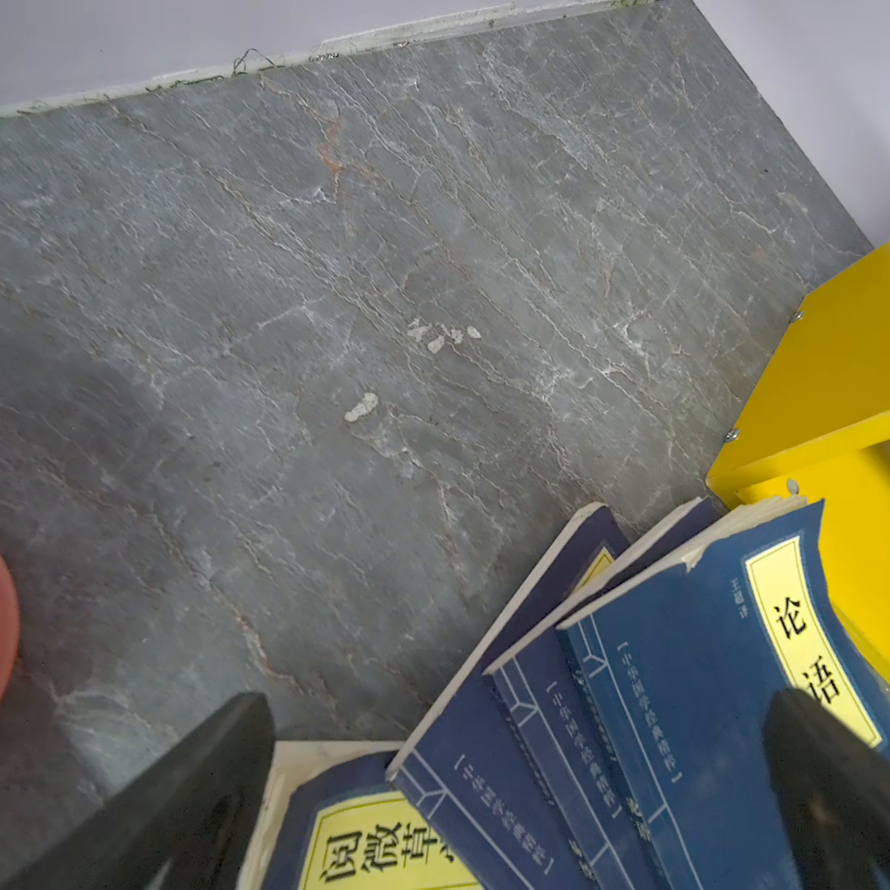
If the robot picked up the yellow title label located at (813, 665), would it need to carry it left or right to reach the book located at (462, 770)?
=> Left
Will the fingertips stop short of the book located at (462, 770) if the gripper is pushed forward 2 cm?
=> Yes
